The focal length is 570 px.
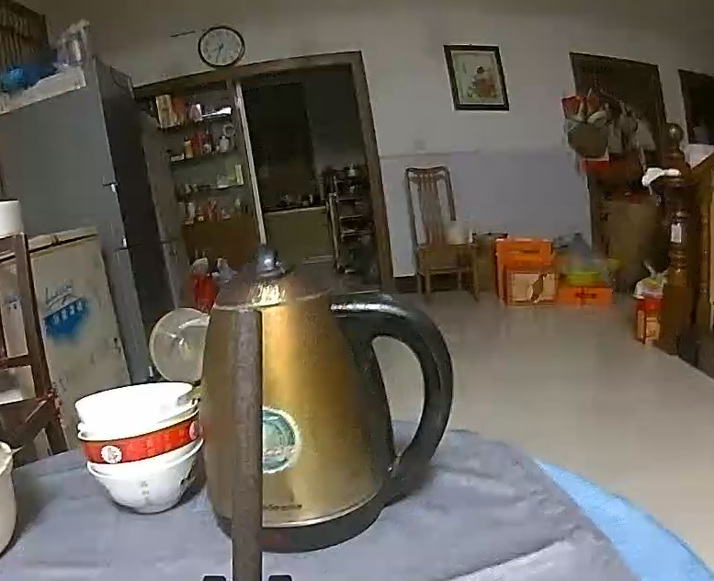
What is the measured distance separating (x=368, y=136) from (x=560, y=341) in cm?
231.3

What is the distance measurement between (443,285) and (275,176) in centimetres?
170.8

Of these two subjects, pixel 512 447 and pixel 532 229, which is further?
pixel 532 229

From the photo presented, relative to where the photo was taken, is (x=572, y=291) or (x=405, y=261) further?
(x=405, y=261)

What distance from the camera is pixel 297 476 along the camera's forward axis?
0.401m

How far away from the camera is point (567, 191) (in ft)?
15.338

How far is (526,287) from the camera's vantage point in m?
4.066

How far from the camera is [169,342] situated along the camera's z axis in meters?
2.474

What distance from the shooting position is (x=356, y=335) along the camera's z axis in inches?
17.21

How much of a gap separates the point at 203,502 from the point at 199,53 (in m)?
4.463

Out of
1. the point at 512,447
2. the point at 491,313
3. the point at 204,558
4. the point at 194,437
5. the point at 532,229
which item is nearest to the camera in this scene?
the point at 204,558

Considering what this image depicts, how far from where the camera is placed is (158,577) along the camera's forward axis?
379mm

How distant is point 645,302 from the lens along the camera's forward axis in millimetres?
2989

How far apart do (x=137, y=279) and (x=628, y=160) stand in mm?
4230

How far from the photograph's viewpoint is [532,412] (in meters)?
2.155

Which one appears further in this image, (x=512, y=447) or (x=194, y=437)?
(x=512, y=447)

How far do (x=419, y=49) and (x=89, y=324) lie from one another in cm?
351.2

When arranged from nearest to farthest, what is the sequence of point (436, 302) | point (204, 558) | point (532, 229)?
point (204, 558) → point (436, 302) → point (532, 229)

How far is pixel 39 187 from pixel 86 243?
627mm

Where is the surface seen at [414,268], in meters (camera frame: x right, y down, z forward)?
(0.480, -0.189, 4.700)

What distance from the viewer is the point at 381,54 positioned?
14.411 ft

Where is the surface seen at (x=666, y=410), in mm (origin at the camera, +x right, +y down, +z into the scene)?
(1314, 397, 2083)

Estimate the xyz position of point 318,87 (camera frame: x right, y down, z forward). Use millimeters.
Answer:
(-253, -1758, 4660)
